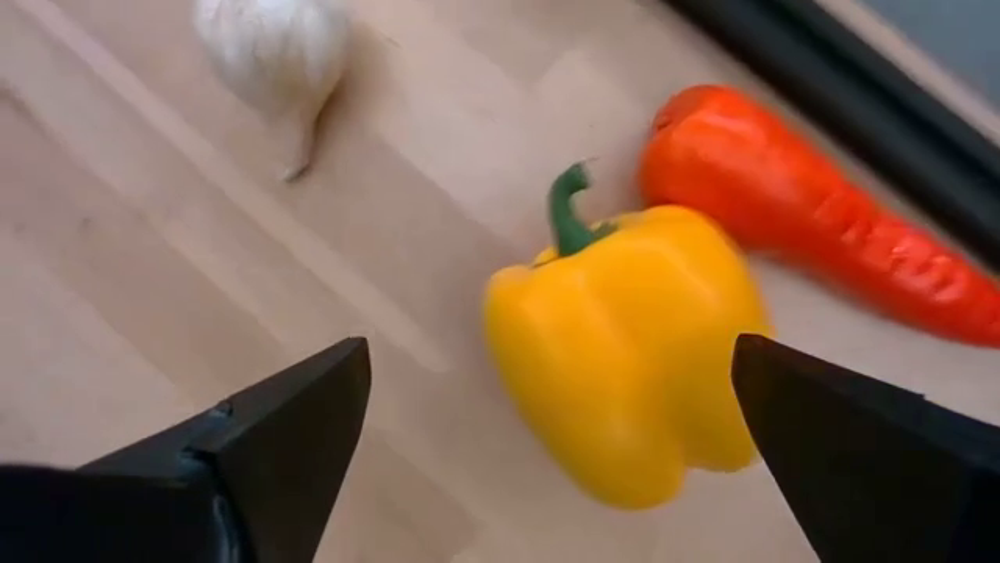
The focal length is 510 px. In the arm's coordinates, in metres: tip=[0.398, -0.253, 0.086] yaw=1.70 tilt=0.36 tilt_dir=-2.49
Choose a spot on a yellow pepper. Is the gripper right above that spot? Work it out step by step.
Yellow pepper: at (619, 318)
Spot straight below the gripper: (553, 358)
Offset right in the image ≈ 0.015 m
Offset up in the image ≈ 0.010 m
Image right, in the arm's axes = (cos(yaw), sin(yaw)) = (cos(1.70), sin(1.70)) = (-0.129, 0.992)
Image up, in the arm's axes = (-sin(yaw), cos(yaw)) = (-0.992, -0.129)
Move = offset right * image right + offset up * image up = 0.015 * (-0.129, 0.992) + 0.010 * (-0.992, -0.129) = (-0.012, 0.014) m
Target = tip + move = (0.398, -0.253) + (-0.012, 0.014) = (0.386, -0.239) m
Distance to move = sqrt((-0.012)^2 + 0.014^2) = 0.018 m
Lined up (within 0.02 m)? 0.018 < 0.02, so yes
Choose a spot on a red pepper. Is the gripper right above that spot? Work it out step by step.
Red pepper: at (730, 164)
Spot straight below the gripper: (553, 358)
Offset right in the image ≈ 0.046 m
Offset up in the image ≈ 0.051 m
Image right, in the arm's axes = (cos(yaw), sin(yaw)) = (cos(1.70), sin(1.70)) = (-0.129, 0.992)
Image up, in the arm's axes = (-sin(yaw), cos(yaw)) = (-0.992, -0.129)
Move = offset right * image right + offset up * image up = 0.046 * (-0.129, 0.992) + 0.051 * (-0.992, -0.129) = (-0.057, 0.039) m
Target = tip + move = (0.398, -0.253) + (-0.057, 0.039) = (0.341, -0.214) m
Distance to move = sqrt((-0.057)^2 + 0.039^2) = 0.069 m
Lined up (within 0.02 m)? 0.069 >= 0.02, so no
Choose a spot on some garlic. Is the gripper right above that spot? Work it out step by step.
Garlic: at (275, 39)
Spot straight below the gripper: (553, 358)
Offset right in the image ≈ -0.089 m
Offset up in the image ≈ 0.092 m
Image right, in the arm's axes = (cos(yaw), sin(yaw)) = (cos(1.70), sin(1.70)) = (-0.129, 0.992)
Image up, in the arm's axes = (-sin(yaw), cos(yaw)) = (-0.992, -0.129)
Move = offset right * image right + offset up * image up = -0.089 * (-0.129, 0.992) + 0.092 * (-0.992, -0.129) = (-0.080, -0.100) m
Target = tip + move = (0.398, -0.253) + (-0.080, -0.100) = (0.318, -0.353) m
Distance to move = sqrt((-0.080)^2 + (-0.100)^2) = 0.128 m
Lined up (within 0.02 m)? 0.128 >= 0.02, so no
